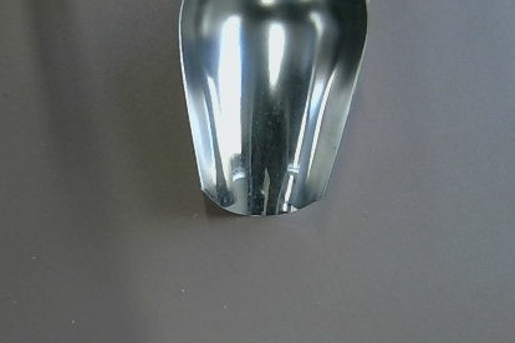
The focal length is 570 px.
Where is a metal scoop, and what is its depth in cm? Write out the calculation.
Pixel: (273, 81)
Endpoints: (183, 79), (357, 79)
Size in pixels = 357 - 183 = 174 px
True size ≈ 9.2 cm
Depth = focal length * true size / size in pixels = 570 * 9.2 / 174 = 30.1 cm
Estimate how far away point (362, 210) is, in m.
0.334
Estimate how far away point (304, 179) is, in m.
0.315
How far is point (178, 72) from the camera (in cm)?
33.5
